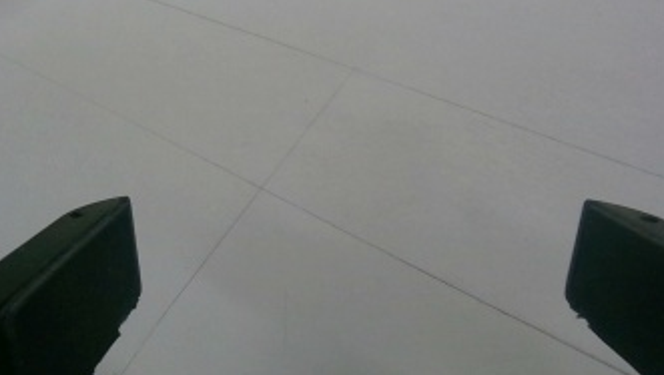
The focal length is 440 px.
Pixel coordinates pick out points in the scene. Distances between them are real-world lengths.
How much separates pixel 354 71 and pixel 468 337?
0.156 metres

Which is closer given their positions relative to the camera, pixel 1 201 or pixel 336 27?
pixel 1 201

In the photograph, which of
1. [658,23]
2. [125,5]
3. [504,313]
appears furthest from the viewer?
[125,5]

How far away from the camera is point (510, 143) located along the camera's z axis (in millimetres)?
218

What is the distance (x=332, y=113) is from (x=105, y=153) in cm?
12.9

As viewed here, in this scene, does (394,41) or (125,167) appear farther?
(394,41)

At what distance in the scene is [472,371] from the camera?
16.6 centimetres

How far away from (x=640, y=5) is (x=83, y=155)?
0.332 metres

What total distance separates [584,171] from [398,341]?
0.388 ft

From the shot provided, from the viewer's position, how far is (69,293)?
0.226ft

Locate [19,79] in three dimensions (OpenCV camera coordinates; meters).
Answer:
(-0.208, -0.072, 0.278)

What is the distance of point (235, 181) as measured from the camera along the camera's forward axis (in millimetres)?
221

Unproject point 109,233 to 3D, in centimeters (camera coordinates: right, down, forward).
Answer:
(-4.3, 0.9, 8.3)

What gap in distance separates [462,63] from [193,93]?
0.157 m

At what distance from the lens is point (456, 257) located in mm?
190

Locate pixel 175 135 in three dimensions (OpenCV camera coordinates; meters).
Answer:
(-0.088, -0.029, 0.241)

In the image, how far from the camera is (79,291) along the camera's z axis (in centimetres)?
7.1

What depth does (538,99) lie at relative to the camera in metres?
0.231

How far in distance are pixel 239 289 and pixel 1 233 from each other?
0.135 metres

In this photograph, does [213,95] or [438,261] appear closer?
[438,261]

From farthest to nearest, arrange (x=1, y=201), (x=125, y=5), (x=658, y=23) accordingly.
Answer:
(x=125, y=5) → (x=658, y=23) → (x=1, y=201)

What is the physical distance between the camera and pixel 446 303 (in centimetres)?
18.0

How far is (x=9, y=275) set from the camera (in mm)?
63
